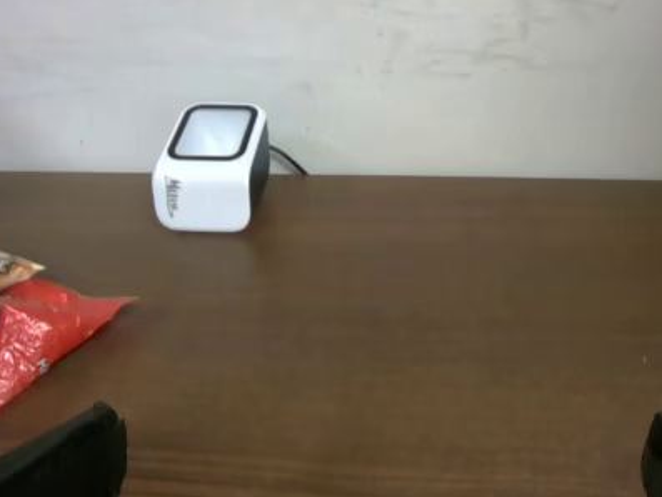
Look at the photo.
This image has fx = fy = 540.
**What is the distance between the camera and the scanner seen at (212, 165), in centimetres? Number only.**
49.8

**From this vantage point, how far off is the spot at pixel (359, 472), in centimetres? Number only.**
28.4

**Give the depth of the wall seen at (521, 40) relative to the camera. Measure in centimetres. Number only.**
54.1

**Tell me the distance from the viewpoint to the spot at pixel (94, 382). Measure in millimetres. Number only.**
354

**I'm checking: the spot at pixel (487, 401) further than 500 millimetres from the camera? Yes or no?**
no

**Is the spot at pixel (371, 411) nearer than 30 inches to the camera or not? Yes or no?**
yes

